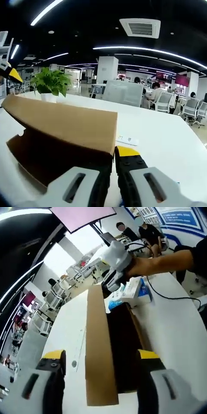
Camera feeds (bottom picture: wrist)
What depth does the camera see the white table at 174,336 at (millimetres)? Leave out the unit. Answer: 224
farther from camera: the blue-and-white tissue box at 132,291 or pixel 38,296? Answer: pixel 38,296
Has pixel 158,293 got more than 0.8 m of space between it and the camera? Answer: no
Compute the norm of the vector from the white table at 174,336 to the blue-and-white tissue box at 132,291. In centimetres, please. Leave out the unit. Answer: 23.7
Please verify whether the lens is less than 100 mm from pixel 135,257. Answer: no
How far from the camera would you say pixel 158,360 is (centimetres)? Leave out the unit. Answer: 7.1
